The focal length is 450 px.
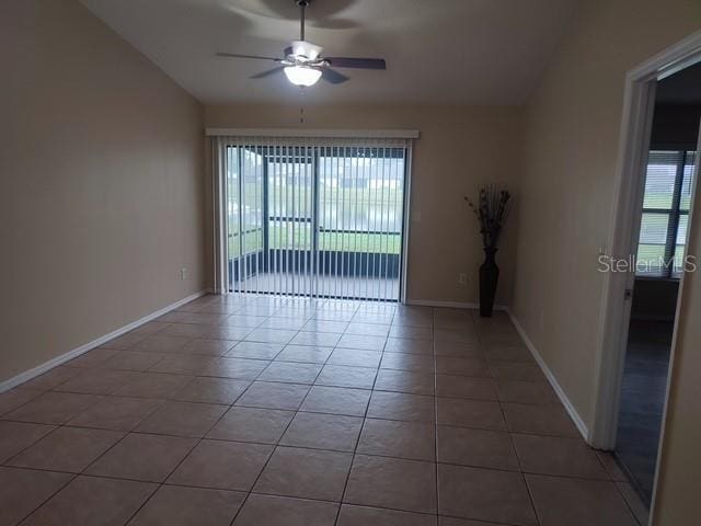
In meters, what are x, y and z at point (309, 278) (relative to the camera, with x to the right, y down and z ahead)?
(-0.54, 0.21, 5.89)

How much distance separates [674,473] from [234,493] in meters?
1.79

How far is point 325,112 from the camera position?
216 inches

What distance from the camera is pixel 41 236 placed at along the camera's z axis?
10.6ft

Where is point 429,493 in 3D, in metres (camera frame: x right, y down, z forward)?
(0.37, 1.07, 2.09)

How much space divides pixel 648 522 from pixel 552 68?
345 centimetres

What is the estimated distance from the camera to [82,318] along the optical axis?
3.73 meters

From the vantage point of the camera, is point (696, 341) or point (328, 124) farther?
point (328, 124)

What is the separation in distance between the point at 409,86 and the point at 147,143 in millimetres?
2760

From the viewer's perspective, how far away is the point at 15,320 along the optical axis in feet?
10.1

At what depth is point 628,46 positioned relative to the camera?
7.57 ft

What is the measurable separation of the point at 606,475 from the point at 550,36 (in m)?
3.24

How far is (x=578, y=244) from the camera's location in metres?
2.96

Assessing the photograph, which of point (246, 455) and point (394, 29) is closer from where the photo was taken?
point (246, 455)

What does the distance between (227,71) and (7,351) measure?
10.8 ft

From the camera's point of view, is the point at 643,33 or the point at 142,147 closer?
the point at 643,33

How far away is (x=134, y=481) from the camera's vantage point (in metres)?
2.12

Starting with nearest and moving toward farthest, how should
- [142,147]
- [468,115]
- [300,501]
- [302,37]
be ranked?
[300,501]
[302,37]
[142,147]
[468,115]

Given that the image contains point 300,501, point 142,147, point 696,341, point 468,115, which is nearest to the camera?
point 696,341

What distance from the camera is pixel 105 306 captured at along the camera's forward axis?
4.00 m

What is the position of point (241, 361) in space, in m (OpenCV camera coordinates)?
(-0.89, 0.80, 3.67)

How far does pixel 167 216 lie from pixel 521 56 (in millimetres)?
3901

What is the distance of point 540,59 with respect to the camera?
4.03 m
